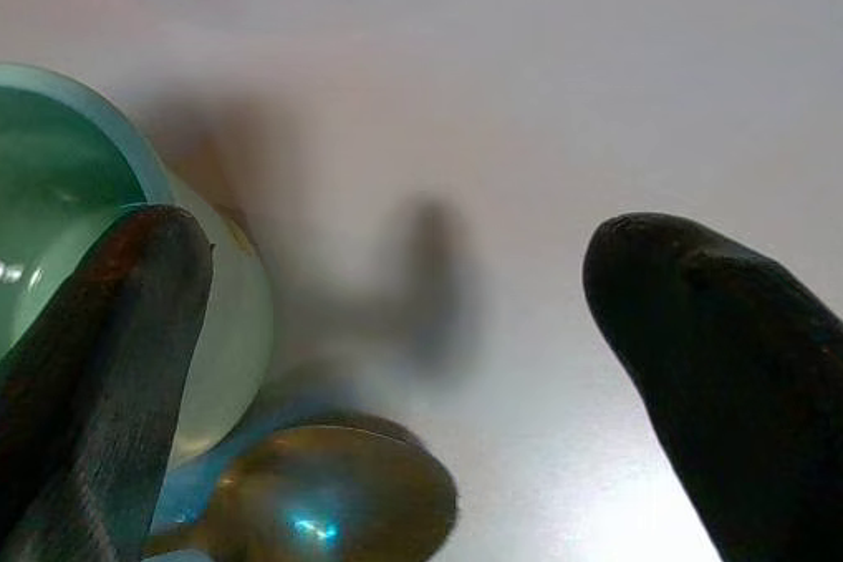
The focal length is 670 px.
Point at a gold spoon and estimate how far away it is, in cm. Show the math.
Location: (328, 506)
Edges: (207, 507), (456, 507)
Apparent size = 456 - 207 = 249 px
Physical size ≈ 6.2 cm
Depth = focal length * physical size / apparent size = 670 * 6.2 / 249 = 16.7 cm
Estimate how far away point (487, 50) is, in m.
0.192
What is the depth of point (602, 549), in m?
0.159
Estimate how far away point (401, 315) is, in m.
0.178
